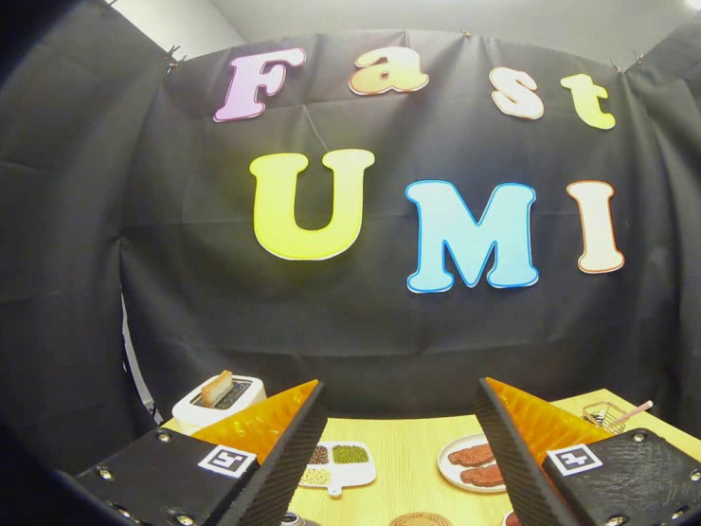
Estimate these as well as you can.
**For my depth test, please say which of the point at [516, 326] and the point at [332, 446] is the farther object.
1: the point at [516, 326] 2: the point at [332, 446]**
1

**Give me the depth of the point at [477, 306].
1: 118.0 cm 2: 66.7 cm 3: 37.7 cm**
2

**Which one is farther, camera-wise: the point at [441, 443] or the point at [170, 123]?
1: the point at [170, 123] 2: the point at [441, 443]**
1

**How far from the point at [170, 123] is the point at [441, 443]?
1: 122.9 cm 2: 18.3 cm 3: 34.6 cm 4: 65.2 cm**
1

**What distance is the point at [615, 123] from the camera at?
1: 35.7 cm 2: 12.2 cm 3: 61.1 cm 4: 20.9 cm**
3

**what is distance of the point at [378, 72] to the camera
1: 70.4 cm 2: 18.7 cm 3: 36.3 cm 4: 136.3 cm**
1

